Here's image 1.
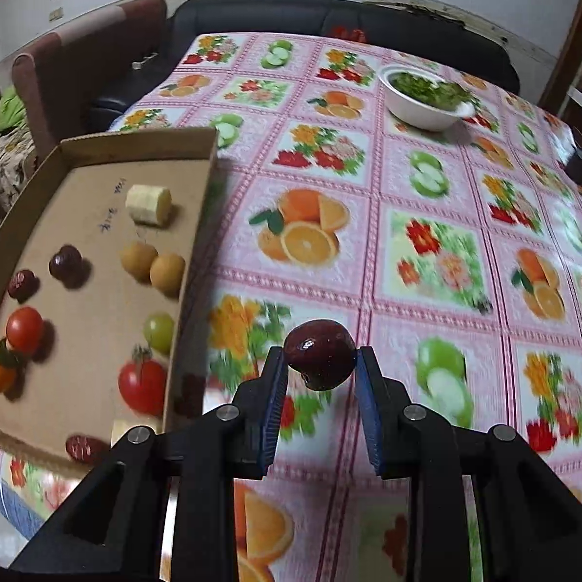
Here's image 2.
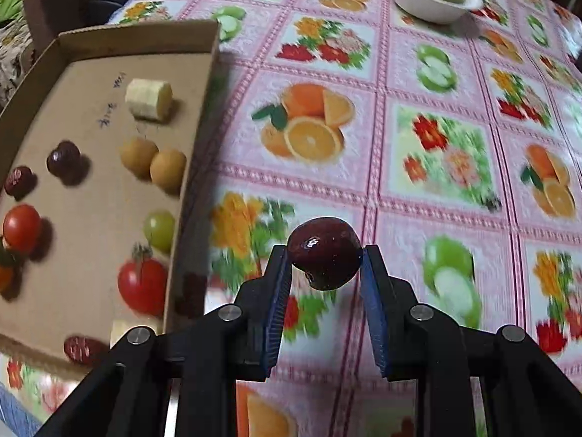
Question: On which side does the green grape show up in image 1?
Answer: left

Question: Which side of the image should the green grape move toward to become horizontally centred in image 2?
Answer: right

